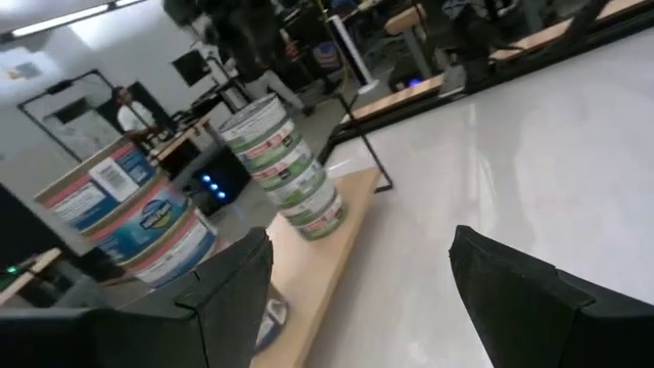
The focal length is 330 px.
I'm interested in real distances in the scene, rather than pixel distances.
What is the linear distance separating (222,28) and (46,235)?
443.0 cm

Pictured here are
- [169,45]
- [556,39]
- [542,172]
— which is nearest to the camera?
[542,172]

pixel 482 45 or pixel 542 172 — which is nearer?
pixel 542 172

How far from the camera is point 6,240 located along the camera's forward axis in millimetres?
3282

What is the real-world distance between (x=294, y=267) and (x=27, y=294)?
2.995 m

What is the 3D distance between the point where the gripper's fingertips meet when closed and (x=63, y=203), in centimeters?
26.2

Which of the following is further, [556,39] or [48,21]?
[48,21]

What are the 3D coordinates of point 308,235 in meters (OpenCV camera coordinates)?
(-0.031, 0.068, 0.469)

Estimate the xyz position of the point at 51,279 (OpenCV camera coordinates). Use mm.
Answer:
(-2100, 695, 2466)

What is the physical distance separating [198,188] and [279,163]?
3619 millimetres

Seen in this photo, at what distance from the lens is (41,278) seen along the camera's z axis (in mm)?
2423

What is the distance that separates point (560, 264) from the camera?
0.308 metres

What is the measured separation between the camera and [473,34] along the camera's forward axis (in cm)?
57.2

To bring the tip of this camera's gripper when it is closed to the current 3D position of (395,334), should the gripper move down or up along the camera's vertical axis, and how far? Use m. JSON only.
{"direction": "down", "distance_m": 0.135}

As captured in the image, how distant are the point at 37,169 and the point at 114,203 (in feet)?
15.553

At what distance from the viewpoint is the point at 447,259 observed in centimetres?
38.5

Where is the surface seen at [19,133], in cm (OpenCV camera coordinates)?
(-349.7, -60.7, 369.0)

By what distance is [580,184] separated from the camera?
363 mm

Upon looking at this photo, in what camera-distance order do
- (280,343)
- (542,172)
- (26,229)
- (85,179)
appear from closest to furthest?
(85,179)
(280,343)
(542,172)
(26,229)

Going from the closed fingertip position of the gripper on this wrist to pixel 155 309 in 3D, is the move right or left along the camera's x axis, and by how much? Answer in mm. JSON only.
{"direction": "left", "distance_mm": 41}

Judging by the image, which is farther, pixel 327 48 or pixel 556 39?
pixel 327 48

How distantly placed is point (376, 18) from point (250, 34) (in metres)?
4.293

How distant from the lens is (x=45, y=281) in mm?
2432

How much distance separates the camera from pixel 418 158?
1.923ft

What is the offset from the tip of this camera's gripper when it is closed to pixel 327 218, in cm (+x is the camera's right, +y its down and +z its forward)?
(-1.4, 2.3, 34.5)

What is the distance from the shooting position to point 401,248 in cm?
44.0

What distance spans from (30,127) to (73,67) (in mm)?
863
